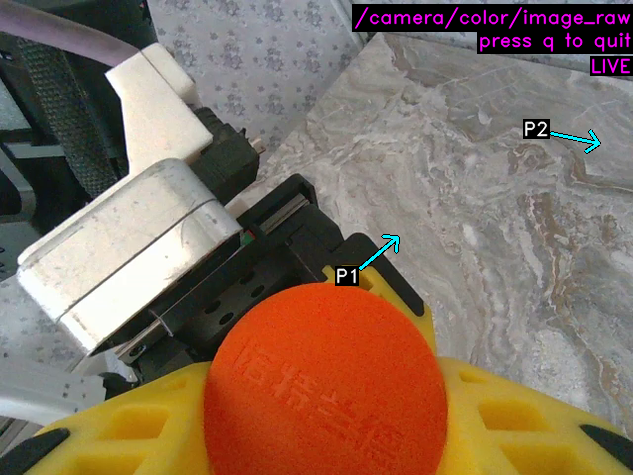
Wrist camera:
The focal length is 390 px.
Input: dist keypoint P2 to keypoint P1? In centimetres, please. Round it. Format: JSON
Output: {"answer_cm": 25}
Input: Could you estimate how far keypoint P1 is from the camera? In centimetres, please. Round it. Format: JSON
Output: {"answer_cm": 53}
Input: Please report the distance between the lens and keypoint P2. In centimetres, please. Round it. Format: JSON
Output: {"answer_cm": 44}
